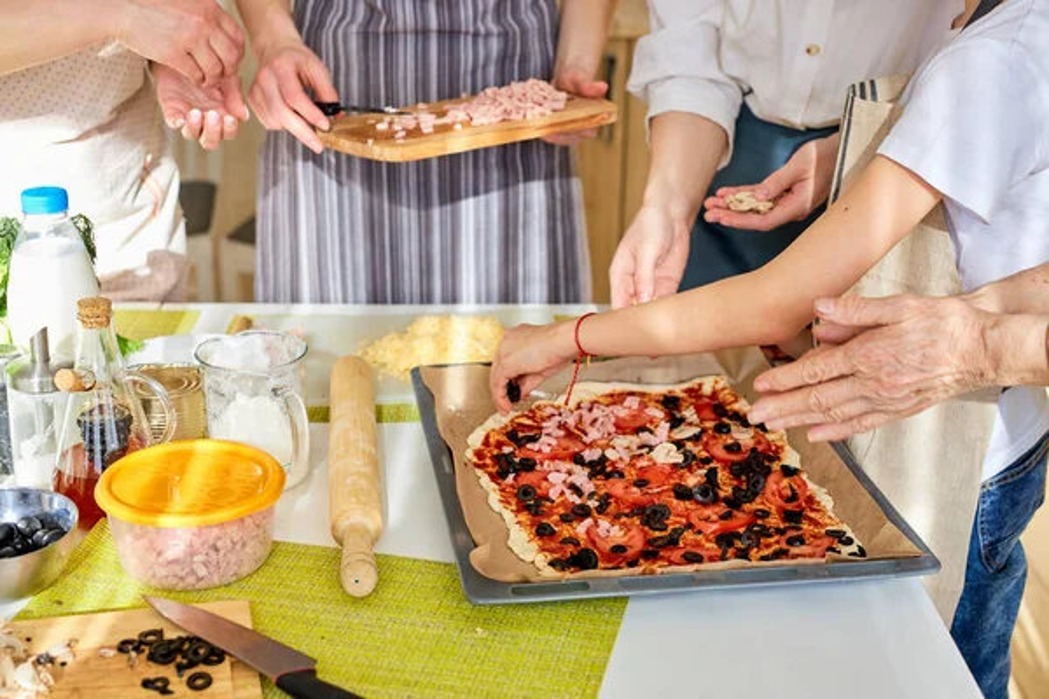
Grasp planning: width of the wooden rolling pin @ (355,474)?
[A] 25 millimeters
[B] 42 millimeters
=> [B] 42 millimeters
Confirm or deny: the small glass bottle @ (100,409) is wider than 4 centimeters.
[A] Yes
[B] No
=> [A] Yes
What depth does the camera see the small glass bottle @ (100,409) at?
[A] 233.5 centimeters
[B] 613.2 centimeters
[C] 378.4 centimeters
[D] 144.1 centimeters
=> [D] 144.1 centimeters
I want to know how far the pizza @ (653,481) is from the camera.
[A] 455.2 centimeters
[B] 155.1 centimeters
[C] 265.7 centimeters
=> [B] 155.1 centimeters
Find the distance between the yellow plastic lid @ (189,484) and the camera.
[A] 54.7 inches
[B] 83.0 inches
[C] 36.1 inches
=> [A] 54.7 inches
